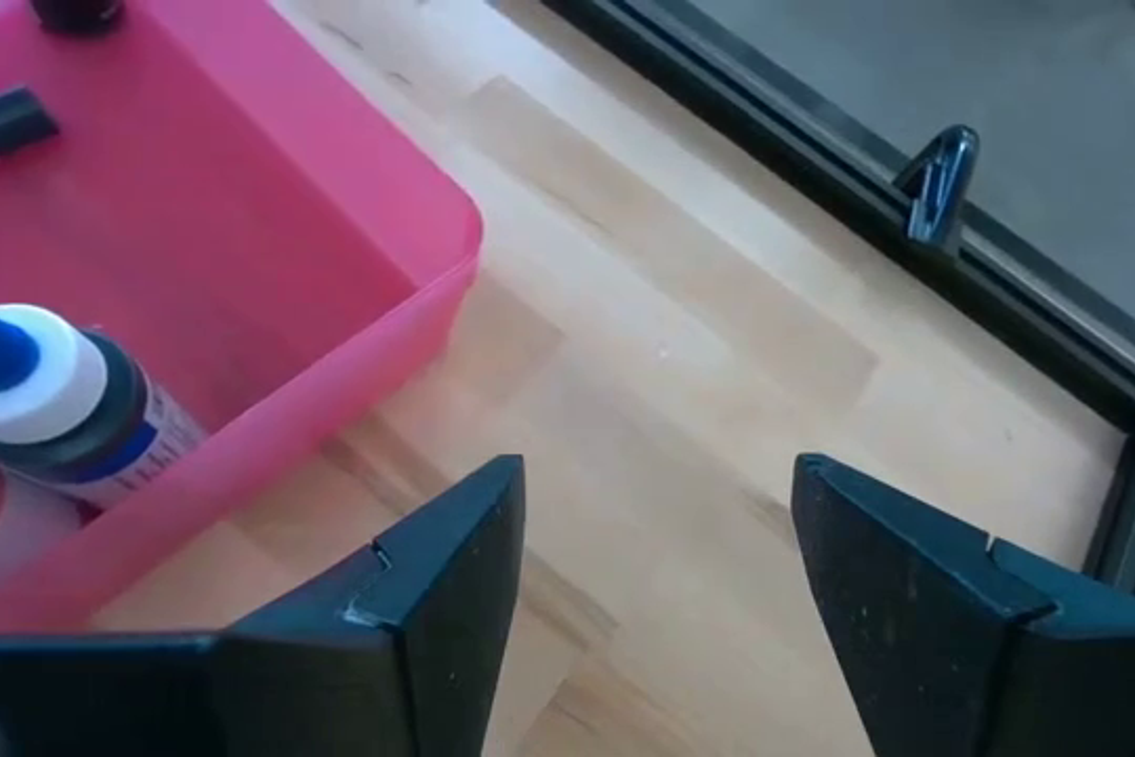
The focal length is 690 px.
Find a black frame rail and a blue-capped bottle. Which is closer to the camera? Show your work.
Black frame rail: pixel (904, 211), depth ≈ 32.8 cm
Blue-capped bottle: pixel (64, 413), depth ≈ 14.4 cm
Depths: 14.4 < 32.8
Closer: blue-capped bottle
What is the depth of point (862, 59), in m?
1.614
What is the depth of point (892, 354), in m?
0.314
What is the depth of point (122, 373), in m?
0.164
